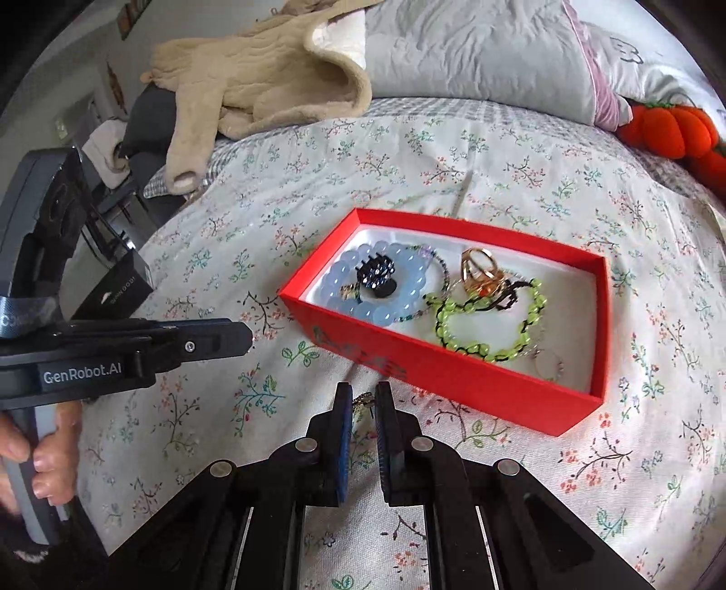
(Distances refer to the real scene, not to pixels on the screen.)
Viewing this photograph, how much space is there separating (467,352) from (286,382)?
0.407ft

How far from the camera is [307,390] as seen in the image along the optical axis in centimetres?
18.4

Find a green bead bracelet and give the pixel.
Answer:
(490,350)

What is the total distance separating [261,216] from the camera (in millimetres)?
326

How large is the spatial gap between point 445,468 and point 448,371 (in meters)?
0.063

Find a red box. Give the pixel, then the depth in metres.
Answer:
[436, 370], 0.131 metres

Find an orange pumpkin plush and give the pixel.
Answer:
[667,130]

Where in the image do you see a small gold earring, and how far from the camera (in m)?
(363,400), 0.171 m

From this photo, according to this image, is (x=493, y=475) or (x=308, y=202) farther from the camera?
(x=308, y=202)

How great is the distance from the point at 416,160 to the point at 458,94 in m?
0.370

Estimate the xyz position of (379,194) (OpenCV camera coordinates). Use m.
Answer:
(0.019, -0.152, 0.317)

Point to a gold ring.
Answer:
[479,268]

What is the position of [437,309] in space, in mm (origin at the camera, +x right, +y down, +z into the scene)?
(40, -5, 149)

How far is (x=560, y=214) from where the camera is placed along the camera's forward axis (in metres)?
0.240

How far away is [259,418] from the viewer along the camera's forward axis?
0.175m

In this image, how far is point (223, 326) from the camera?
5.19 inches

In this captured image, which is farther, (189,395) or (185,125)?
(185,125)

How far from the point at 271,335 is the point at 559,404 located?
0.650ft

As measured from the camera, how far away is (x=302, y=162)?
0.440 metres

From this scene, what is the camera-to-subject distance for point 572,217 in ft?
0.774

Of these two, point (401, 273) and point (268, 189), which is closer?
point (401, 273)

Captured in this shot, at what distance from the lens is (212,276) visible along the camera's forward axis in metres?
0.281

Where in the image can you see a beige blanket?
[254, 77]
